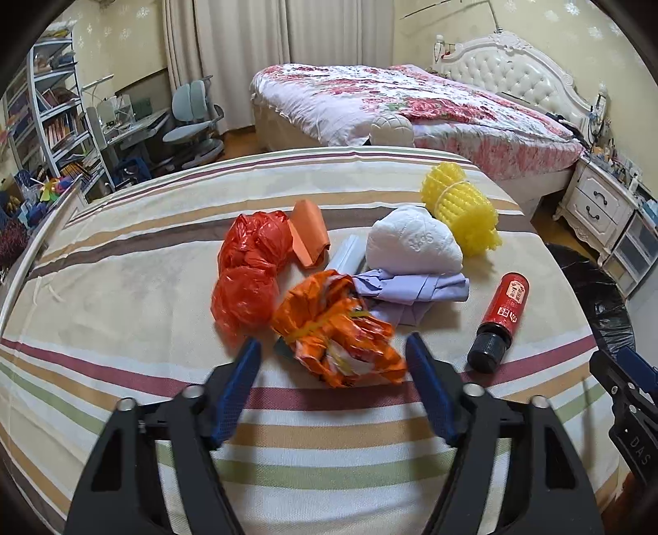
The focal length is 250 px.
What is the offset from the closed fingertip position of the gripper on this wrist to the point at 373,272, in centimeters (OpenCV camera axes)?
(2.5, -3.8, 1.9)

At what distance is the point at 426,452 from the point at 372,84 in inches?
42.96

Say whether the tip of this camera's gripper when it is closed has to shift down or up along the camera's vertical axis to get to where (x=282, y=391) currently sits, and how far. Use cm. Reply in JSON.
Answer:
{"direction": "down", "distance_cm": 2.4}

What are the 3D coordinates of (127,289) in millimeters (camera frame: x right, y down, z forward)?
(-180, 11, 167)

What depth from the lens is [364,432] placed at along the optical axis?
0.341ft

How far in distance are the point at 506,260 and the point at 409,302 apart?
0.116 meters

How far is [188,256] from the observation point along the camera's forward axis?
189mm

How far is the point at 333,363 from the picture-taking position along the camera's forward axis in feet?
0.342

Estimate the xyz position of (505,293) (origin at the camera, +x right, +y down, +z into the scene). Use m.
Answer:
(0.107, 0.010, 0.129)

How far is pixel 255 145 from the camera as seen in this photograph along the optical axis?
1.993 metres

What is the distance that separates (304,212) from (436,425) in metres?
0.162

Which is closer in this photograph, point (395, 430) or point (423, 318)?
point (395, 430)

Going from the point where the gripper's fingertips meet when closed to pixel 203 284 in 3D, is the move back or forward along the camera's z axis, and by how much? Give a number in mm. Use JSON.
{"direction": "forward", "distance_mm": 37}

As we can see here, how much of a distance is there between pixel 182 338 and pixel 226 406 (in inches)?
3.62

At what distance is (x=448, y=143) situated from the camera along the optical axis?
530 mm

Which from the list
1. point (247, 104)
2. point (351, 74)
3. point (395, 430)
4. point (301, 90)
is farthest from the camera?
point (247, 104)

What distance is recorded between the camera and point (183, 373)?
0.405 feet

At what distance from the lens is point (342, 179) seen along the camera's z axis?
10.12 inches

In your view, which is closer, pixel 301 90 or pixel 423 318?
pixel 423 318

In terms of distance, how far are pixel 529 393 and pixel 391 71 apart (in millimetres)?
2438

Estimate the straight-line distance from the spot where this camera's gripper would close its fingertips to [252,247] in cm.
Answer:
6.8

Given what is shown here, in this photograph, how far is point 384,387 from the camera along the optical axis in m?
0.119

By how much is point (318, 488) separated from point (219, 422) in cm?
6.3

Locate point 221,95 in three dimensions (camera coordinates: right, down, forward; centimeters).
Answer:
(-112.0, -183.2, 187.5)

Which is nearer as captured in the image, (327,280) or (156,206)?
(327,280)

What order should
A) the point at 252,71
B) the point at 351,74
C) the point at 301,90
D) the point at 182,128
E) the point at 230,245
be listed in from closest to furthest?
the point at 230,245 < the point at 301,90 < the point at 351,74 < the point at 182,128 < the point at 252,71

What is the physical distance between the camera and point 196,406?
6.6cm
